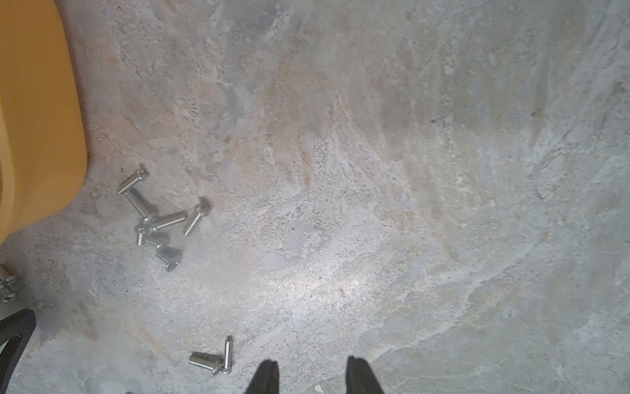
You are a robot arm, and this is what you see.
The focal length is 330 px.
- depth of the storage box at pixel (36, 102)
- Estimated at 165 mm.
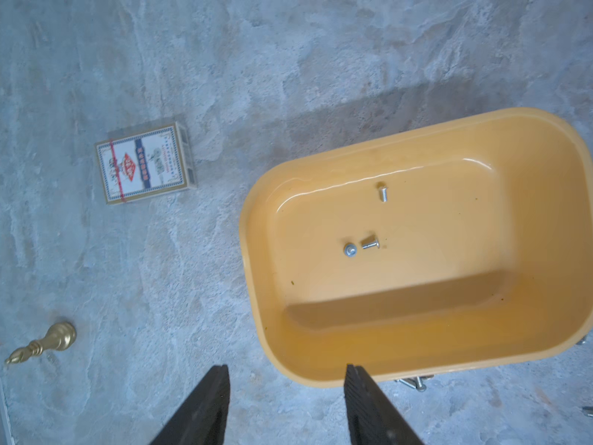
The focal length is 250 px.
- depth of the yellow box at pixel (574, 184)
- Estimated at 176 mm.
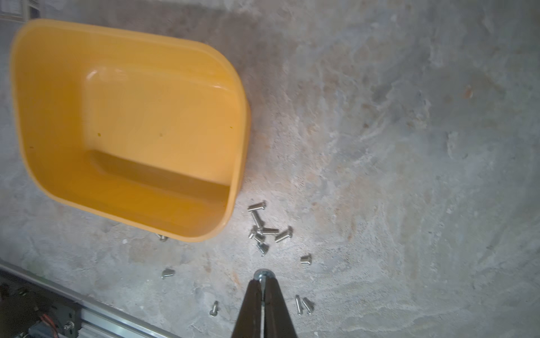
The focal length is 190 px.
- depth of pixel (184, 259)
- Estimated at 280 mm.
